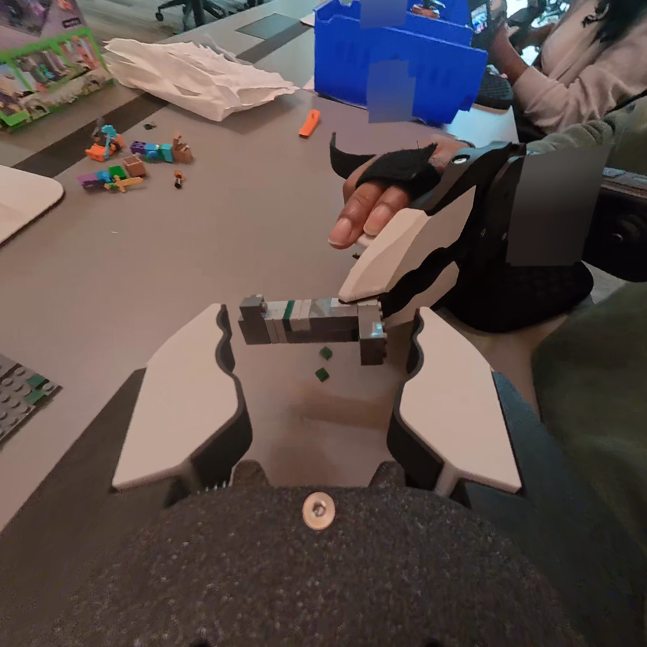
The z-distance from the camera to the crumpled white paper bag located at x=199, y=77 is 38.4 cm.
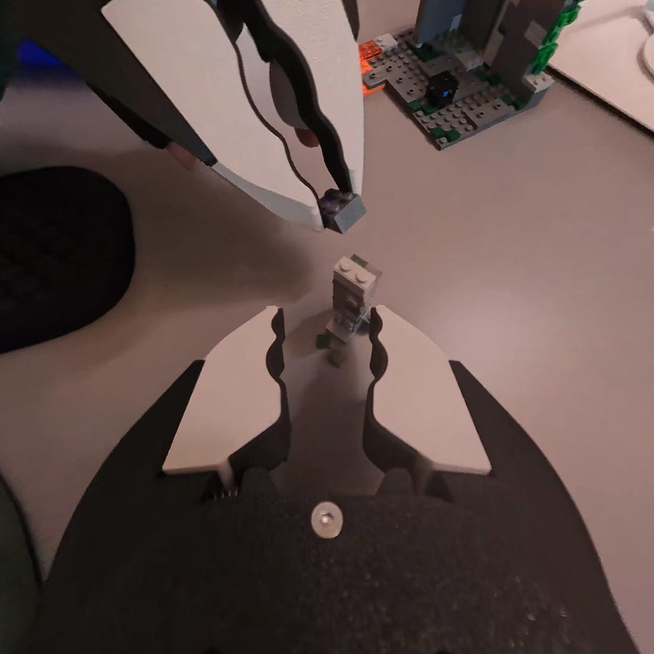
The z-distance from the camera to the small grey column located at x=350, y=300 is 12.5 cm.
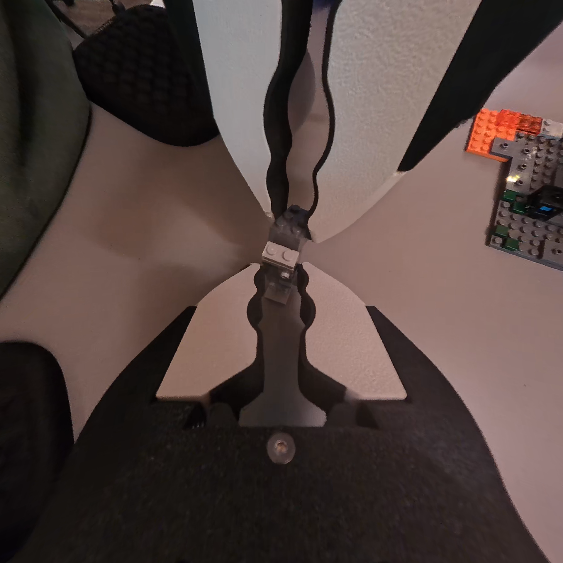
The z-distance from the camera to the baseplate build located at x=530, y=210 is 17.2 cm.
